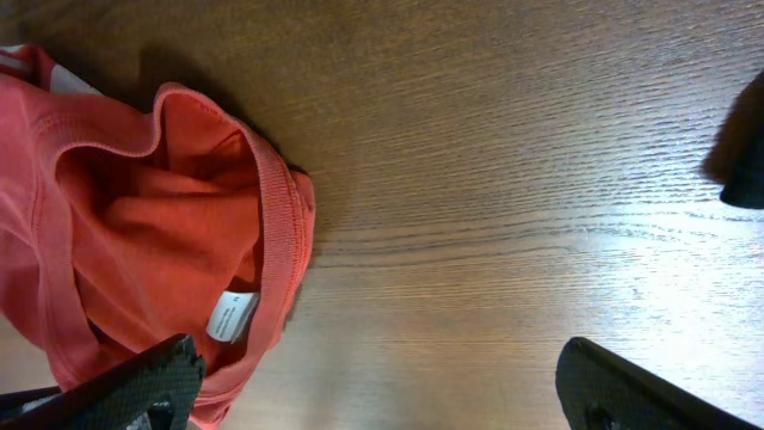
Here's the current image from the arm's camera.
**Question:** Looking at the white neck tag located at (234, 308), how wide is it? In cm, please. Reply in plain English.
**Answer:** The estimated width of the white neck tag located at (234, 308) is 1.8cm.

